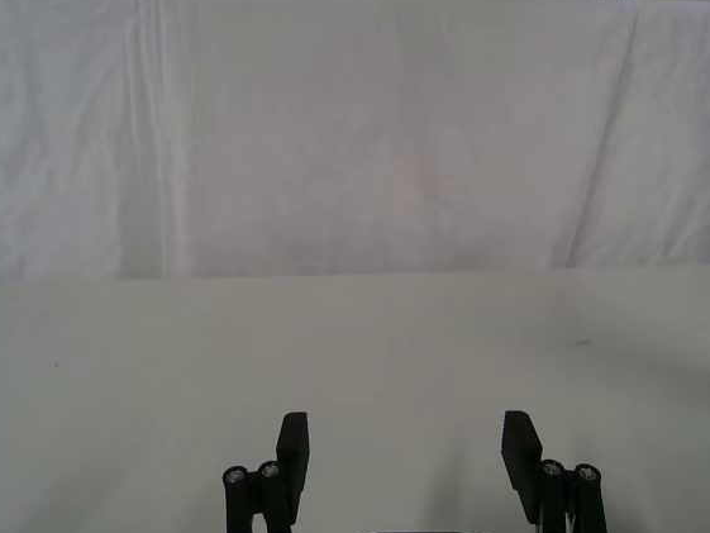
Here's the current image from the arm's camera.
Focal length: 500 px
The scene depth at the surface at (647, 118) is 57.3cm.
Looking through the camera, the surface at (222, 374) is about 41.8cm away.
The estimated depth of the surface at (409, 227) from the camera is 61.5cm.
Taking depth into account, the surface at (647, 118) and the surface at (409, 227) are 31.0cm apart.
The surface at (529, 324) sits 48.2cm from the camera.
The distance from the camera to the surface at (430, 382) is 40.6cm.
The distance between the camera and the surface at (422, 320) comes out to 49.0cm.
